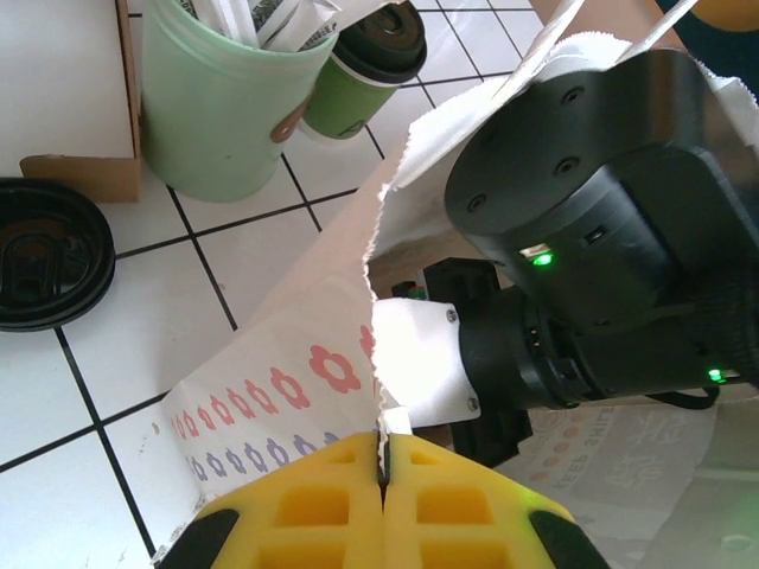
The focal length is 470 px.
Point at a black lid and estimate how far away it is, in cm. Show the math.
Position in the image: (56, 242)
Edge pixels: (57, 184), (57, 325)
Size in pixels = 325 - 184 = 141 px
Real size ≈ 8.6 cm
Depth = focal length · real size / size in pixels = 470 · 8.6 / 141 = 28.7 cm
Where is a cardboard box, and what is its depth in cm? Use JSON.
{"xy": [72, 94], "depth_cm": 31.2}
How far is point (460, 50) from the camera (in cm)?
57.5
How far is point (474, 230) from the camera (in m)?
0.130
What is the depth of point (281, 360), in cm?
13.5
